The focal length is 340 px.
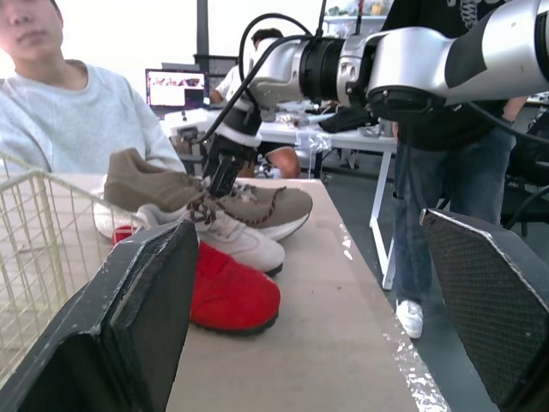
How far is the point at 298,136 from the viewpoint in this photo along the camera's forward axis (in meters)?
1.322

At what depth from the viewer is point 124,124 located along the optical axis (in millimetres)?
951

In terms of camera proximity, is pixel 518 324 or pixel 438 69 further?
pixel 438 69

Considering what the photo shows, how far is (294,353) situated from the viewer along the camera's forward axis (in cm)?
27.4

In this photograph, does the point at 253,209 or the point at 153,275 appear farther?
the point at 253,209

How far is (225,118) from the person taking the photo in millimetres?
381

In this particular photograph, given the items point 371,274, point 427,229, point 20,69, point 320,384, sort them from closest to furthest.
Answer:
point 427,229, point 320,384, point 371,274, point 20,69

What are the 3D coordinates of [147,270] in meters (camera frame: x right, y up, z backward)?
(-0.025, -0.013, -0.067)

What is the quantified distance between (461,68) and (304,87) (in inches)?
5.56

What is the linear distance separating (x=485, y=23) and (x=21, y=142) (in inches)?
36.51

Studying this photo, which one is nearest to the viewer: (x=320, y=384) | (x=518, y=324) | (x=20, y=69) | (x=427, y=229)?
(x=518, y=324)

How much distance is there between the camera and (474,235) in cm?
7.5

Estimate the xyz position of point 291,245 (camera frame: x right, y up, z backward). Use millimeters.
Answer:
(18, -54, -437)

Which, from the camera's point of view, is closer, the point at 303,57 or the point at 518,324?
the point at 518,324

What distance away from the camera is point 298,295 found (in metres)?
0.343

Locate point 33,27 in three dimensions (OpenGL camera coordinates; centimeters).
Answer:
(-55.4, 39.7, -76.7)

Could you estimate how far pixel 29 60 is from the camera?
79.6 centimetres

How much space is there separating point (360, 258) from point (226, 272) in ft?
0.592

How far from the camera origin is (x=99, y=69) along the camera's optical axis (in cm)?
91.9

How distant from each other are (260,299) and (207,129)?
226mm

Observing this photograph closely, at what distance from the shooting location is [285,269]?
38.5 cm

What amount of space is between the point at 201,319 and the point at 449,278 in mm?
239

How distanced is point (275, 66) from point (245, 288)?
218 millimetres
